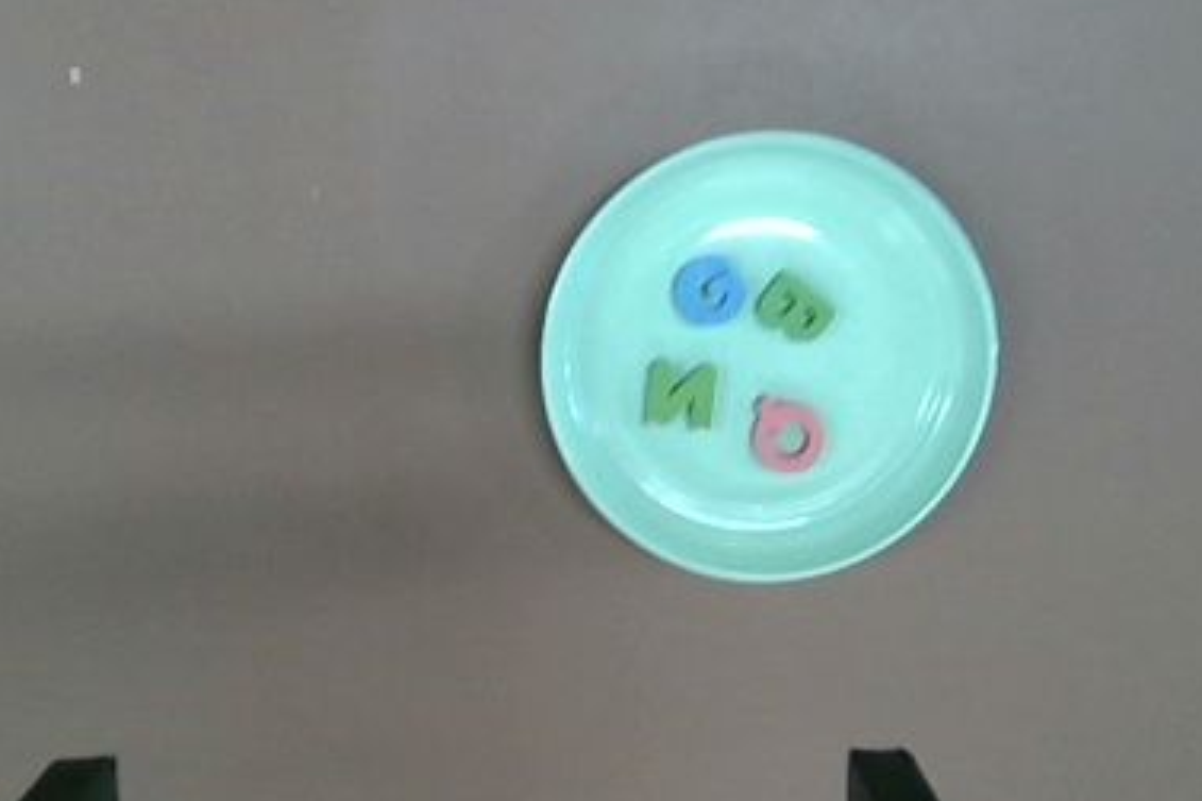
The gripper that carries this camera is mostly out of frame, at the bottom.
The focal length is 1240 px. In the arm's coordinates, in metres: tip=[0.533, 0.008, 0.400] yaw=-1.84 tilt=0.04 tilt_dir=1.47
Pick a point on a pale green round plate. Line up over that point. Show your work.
Pale green round plate: pixel (766, 320)
Going straight down, the gripper lands at: (565, 351)
Gap right in the picture ≈ 0.090 m
Gap up in the picture ≈ 0.011 m
Picture right, in the arm's axes = (cos(yaw), sin(yaw)) = (cos(-1.84), sin(-1.84)) = (-0.266, -0.964)
Picture up, in the arm's axes = (-sin(yaw), cos(yaw)) = (0.964, -0.266)
Move = gap right · picture right + gap up · picture up = 0.090 · (-0.266, -0.964) + 0.011 · (0.964, -0.266) = (-0.013, -0.090) m
Goal = tip + move = (0.533, 0.008) + (-0.013, -0.090) = (0.520, -0.082) m
Length of the move = √((-0.013)² + (-0.090)²) = 0.091 m
Lined up to begin with (within 0.02 m)? 0.091 ≥ 0.02, so no
